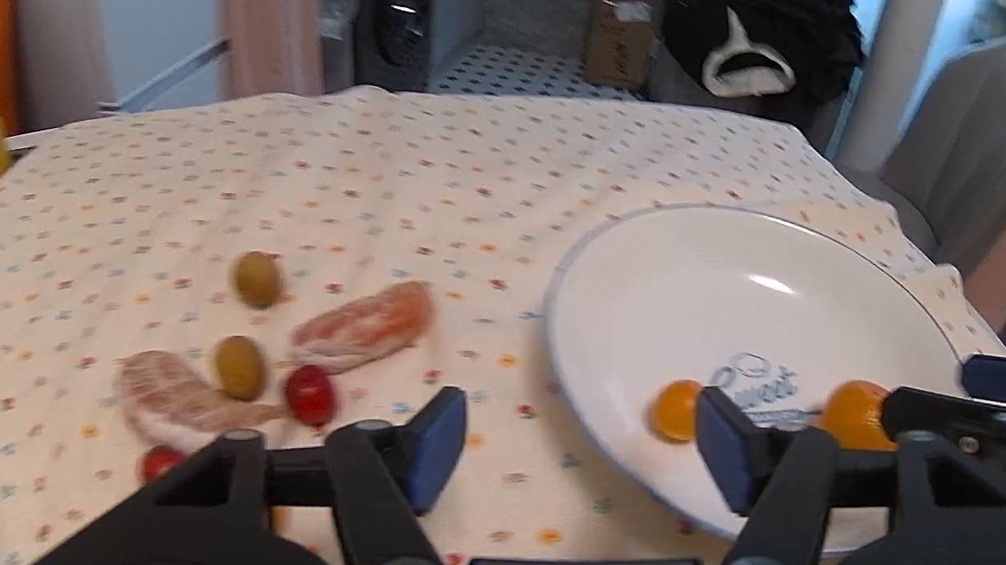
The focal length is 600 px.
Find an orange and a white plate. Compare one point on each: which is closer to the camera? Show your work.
Orange: at (671, 414), depth ≈ 23.0 cm
White plate: at (756, 306), depth ≈ 30.8 cm
Comparison: 23.0 < 30.8
Closer to the camera: orange
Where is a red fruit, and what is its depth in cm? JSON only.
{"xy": [311, 396], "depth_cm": 21.4}
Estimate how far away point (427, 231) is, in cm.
32.9
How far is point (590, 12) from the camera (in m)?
2.51
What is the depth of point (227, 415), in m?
0.20
